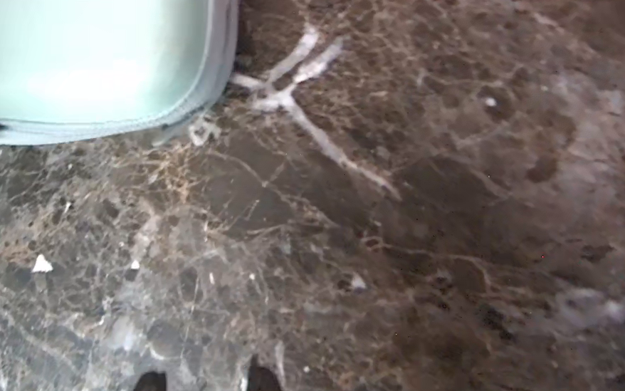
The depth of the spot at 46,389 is 16.1 centimeters.
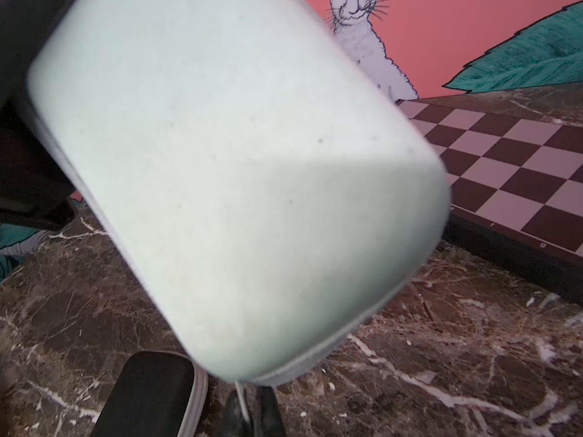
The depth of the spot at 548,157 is 30.2 centimeters.
